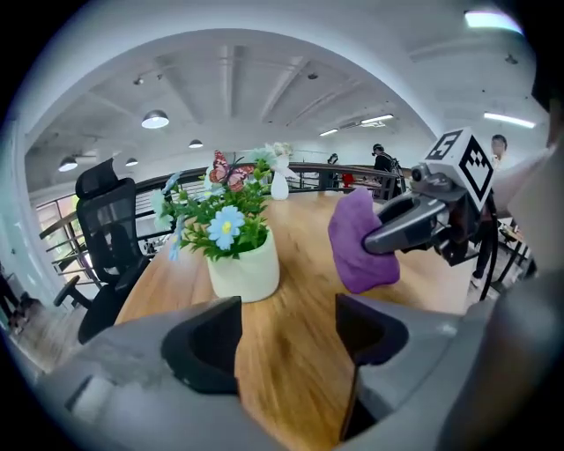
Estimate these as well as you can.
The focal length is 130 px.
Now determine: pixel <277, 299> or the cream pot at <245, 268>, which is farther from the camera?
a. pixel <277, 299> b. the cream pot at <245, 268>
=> a. pixel <277, 299>
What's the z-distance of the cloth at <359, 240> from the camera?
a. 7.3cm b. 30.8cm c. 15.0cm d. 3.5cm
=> c. 15.0cm
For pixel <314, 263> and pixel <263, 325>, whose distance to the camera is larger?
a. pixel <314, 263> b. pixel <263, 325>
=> a. pixel <314, 263>
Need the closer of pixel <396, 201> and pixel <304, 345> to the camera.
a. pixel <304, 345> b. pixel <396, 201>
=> a. pixel <304, 345>
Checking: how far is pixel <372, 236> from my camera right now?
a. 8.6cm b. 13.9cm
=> b. 13.9cm
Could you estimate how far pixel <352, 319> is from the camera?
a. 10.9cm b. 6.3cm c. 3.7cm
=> b. 6.3cm
